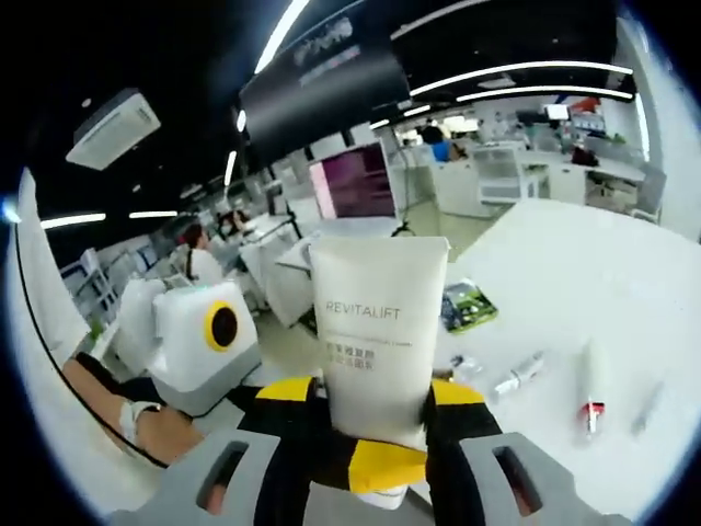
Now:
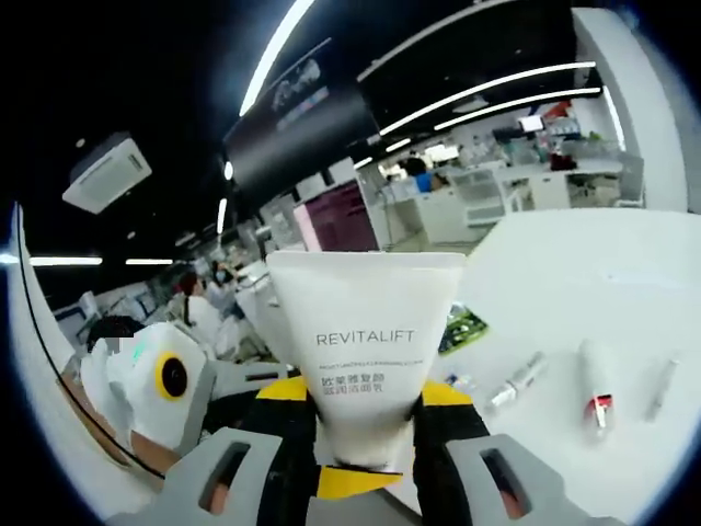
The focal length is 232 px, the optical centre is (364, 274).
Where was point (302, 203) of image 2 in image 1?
[319, 161]
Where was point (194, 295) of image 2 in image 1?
[198, 248]
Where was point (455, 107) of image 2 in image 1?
[480, 82]
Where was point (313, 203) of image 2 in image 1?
[330, 162]
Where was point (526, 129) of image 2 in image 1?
[550, 117]
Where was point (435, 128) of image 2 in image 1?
[457, 99]
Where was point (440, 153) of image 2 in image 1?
[459, 125]
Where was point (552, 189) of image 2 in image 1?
[570, 180]
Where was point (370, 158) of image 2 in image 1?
[387, 120]
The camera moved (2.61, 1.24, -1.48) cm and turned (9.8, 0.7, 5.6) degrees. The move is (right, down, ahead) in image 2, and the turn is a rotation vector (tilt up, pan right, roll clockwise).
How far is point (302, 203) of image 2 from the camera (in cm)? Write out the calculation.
In image 1: (319, 161)
Lens distortion: too large to triangulate
Estimated depth: about 76.6 cm
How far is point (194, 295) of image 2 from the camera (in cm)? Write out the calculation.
In image 1: (198, 248)
Lens distortion: too large to triangulate
Estimated depth: about 142.4 cm
